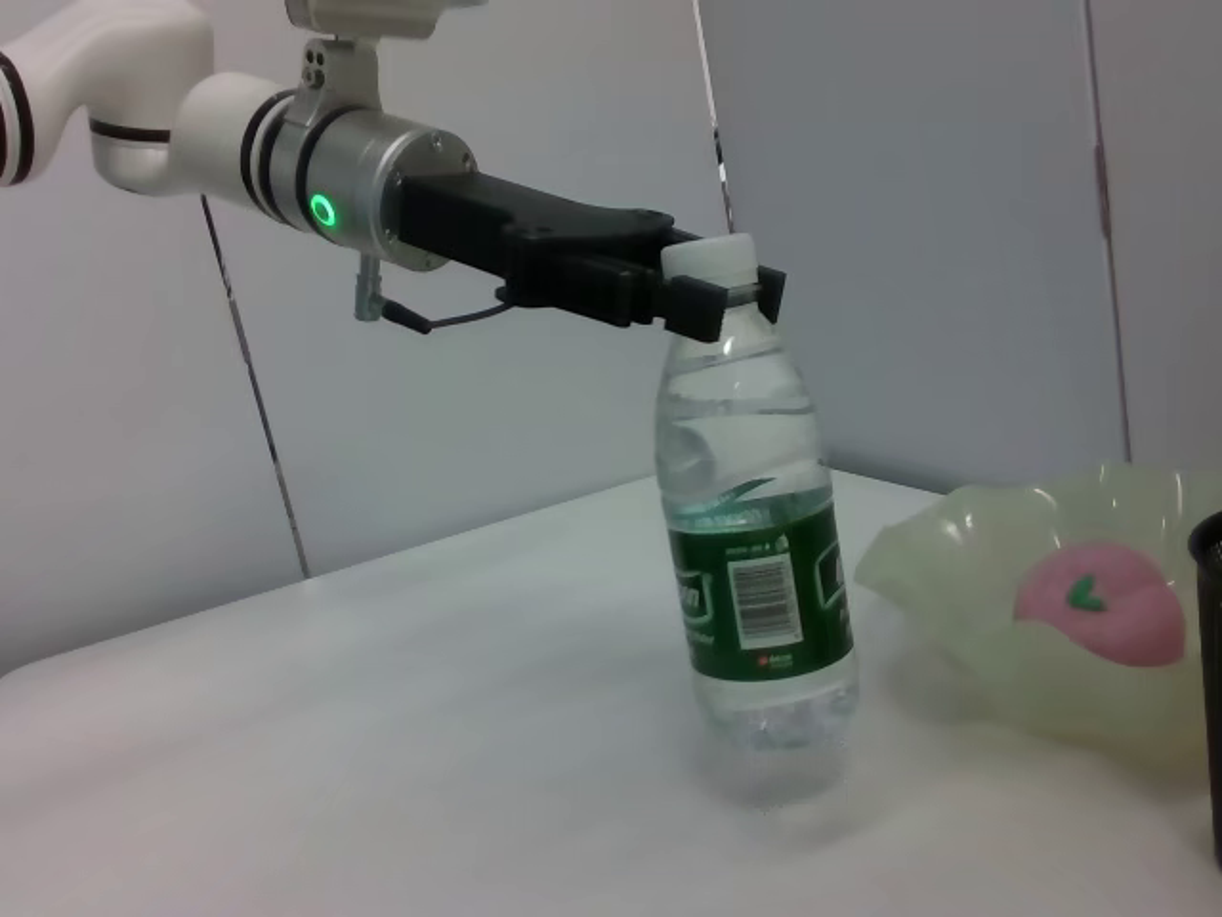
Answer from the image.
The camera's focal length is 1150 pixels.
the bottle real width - 5.7 centimetres
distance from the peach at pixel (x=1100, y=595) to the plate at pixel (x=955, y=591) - 7.9 centimetres
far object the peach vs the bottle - the peach
